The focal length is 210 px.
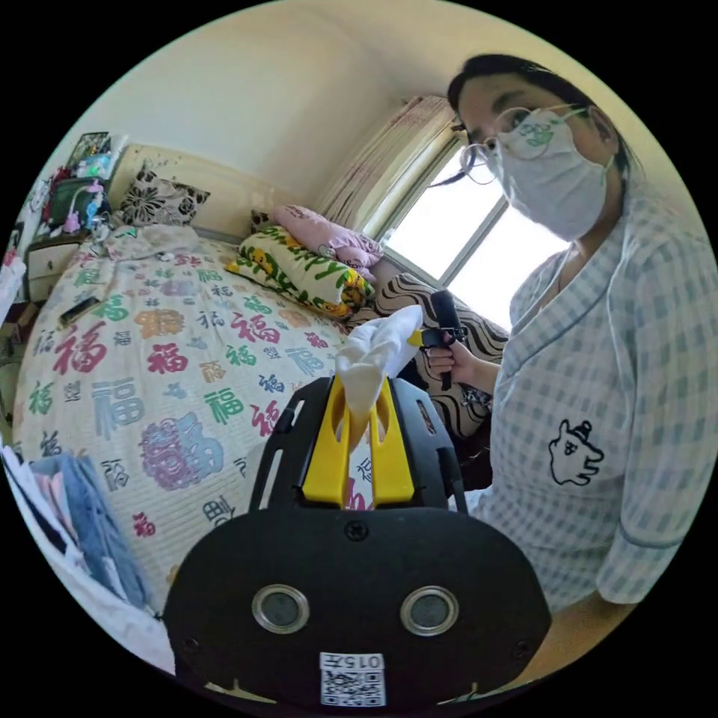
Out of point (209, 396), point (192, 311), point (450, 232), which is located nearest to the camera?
point (209, 396)

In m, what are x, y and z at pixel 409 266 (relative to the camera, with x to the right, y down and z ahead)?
(0.409, -0.887, 1.736)

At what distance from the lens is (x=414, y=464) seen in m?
0.07

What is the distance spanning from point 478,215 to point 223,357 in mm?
2002

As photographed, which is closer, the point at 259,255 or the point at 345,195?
the point at 259,255

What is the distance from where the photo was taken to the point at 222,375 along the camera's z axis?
0.57 m

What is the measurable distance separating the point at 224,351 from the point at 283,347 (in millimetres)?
276

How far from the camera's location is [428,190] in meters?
1.53

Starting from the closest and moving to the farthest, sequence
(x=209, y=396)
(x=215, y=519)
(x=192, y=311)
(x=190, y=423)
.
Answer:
(x=215, y=519)
(x=190, y=423)
(x=209, y=396)
(x=192, y=311)

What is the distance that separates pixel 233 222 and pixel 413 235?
66.62 inches

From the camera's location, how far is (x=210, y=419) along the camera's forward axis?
1.484 ft

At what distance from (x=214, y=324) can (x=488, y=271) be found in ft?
5.96

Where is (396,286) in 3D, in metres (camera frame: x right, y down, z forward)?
(0.224, -0.550, 1.395)

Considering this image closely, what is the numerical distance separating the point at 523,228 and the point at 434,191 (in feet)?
2.92

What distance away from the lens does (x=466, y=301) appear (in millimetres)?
1543

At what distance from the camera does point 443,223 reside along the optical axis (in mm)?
1527

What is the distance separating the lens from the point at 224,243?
4.682ft

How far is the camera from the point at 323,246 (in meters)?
1.22

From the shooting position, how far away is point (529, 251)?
45.02 inches

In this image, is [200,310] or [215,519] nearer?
[215,519]

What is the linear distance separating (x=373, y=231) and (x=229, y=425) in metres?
1.93

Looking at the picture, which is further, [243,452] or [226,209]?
[226,209]

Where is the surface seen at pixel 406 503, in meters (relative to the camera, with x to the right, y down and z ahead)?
(0.014, 0.045, 0.060)
